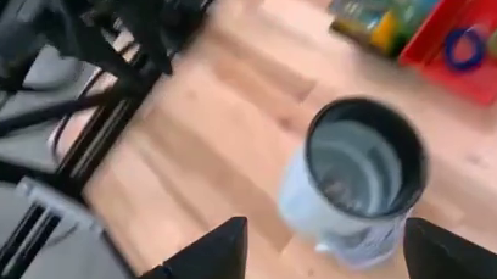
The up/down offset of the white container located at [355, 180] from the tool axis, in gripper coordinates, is 110 millimetres down.
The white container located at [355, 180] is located 324 millimetres from the end effector's fingertips.
